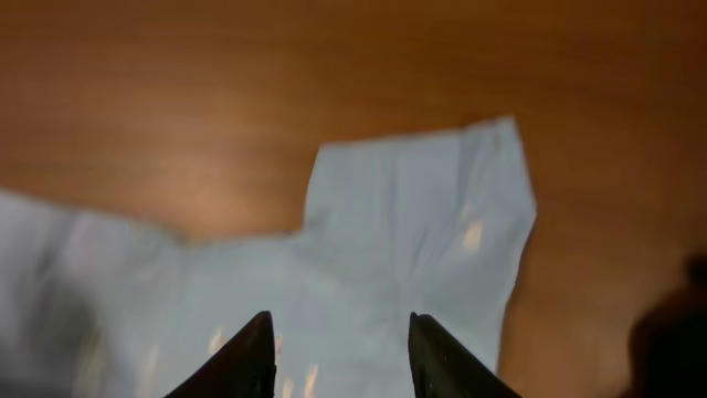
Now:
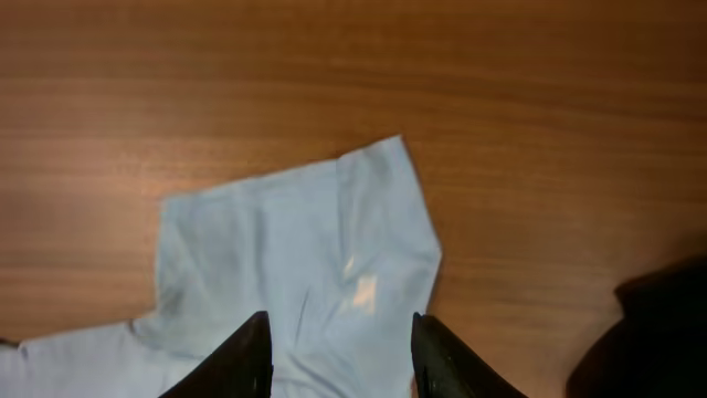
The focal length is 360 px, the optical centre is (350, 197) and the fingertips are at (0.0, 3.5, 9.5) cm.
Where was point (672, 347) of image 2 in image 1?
out of view
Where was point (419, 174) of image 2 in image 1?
[525, 149]
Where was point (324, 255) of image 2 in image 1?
[443, 203]
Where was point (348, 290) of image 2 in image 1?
[460, 231]
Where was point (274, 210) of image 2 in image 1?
[406, 165]
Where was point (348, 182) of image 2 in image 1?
[468, 151]
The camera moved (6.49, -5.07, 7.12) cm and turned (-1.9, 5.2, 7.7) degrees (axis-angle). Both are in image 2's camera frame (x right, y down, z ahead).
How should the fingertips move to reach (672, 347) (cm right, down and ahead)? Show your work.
Same point in image 1: out of view, so can't triangulate
Depth by eye ≈ 20.3 cm
Right of the camera ≈ 18.4 cm
Down from the camera ≈ 8.6 cm
From the fingertips = (right, down, depth) − fingertips = (18.4, 8.6, 20.3) − (0.0, 3.5, 9.5) = (18.4, 5.1, 10.8) cm
If I closed now, would that point be between the fingertips? no
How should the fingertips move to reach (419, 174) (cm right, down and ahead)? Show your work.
Same point in image 1: (525, 149)
Lens distortion: small
Corrected for the turn = (525, 149) rotated by (1.9, -5.2, -7.7) degrees = (479, 119)
Parallax in x = 479 − 419 = 60 px
Pixels from centre = 479 − 350 = 129 px
Depth = (focal length × move right − pixels from centre × move ahead) / parallax = (360 × 6.49 − 129 × 7.12) / 60 = (2336.4 − 918.48) / 60 = 1417.92 / 60 = 23.6 cm
Right of the camera = (x − centre x) × depth / focal length = (419 − 350) × 23.6 / 360 = 4.5 cm
Down from the camera = (y − centre y) × depth / focal length = (174 − 197) × 23.6 / 360 = -1.5 cm
From the fingertips = (right, down, depth) − fingertips = (4.5, -1.5, 23.6) − (0.0, 3.5, 9.5) = (4.5, -5.0, 14.1) cm
If I closed now, would that point be between the fingertips? no
